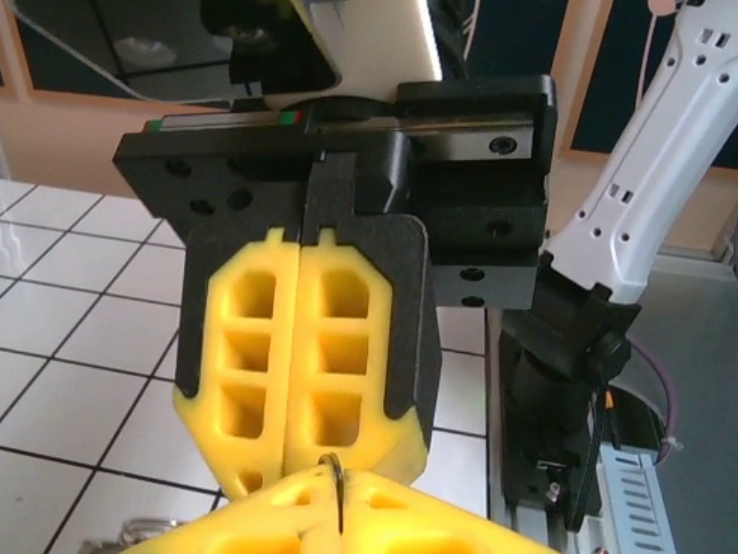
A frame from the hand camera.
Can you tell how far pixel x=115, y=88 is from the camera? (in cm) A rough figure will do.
76 cm
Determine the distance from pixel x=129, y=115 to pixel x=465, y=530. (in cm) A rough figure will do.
82 cm
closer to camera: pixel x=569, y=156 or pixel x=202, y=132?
Pixel x=202, y=132
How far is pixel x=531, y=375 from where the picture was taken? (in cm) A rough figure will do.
47 cm
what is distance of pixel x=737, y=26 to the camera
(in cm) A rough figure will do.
37 cm
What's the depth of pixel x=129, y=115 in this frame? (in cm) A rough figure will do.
78 cm
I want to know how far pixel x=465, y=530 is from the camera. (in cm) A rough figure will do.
7 cm
